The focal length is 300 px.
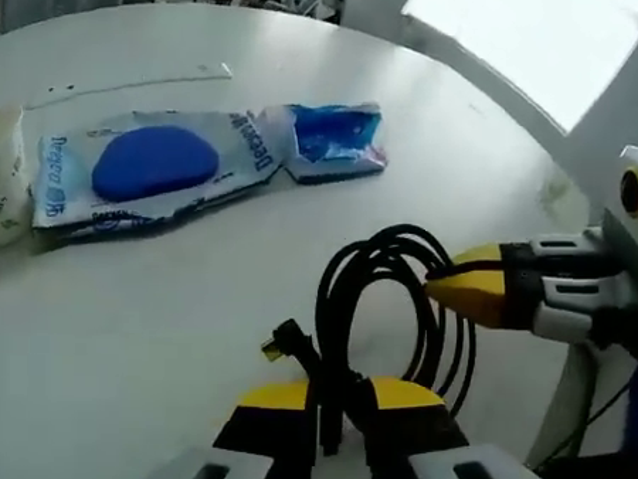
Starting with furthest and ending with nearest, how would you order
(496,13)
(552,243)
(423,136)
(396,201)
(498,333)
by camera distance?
(496,13)
(423,136)
(396,201)
(498,333)
(552,243)

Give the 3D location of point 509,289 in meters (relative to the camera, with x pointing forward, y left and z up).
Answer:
(0.128, -0.095, -0.026)

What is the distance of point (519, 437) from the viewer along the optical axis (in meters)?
0.174

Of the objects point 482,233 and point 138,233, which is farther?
point 482,233

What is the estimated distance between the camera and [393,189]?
1.017ft

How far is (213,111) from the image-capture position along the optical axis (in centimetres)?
28.2

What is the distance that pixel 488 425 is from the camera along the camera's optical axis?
0.178 metres

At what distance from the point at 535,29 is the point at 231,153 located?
222.9 centimetres

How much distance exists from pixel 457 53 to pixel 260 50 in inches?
79.39

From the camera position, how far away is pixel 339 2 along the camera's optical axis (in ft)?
6.106

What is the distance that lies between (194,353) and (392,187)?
0.808 ft

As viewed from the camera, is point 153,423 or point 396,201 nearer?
point 153,423

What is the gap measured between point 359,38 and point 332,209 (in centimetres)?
67.2

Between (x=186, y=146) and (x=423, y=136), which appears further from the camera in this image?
(x=423, y=136)

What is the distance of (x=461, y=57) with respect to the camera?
1.745 metres

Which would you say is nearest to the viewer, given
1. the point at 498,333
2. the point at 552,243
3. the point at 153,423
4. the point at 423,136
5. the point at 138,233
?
the point at 153,423

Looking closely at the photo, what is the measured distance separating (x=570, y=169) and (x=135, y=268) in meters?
2.148

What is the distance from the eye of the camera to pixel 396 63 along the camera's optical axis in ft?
2.090

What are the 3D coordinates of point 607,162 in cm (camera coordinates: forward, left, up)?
(114.5, -173.2, 47.9)

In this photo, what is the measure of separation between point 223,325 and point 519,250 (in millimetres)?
192

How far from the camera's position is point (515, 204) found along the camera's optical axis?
1.286 feet

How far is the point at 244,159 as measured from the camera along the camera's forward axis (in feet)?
0.847

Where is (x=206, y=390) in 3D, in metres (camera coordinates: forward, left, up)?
(0.154, 0.069, -0.088)
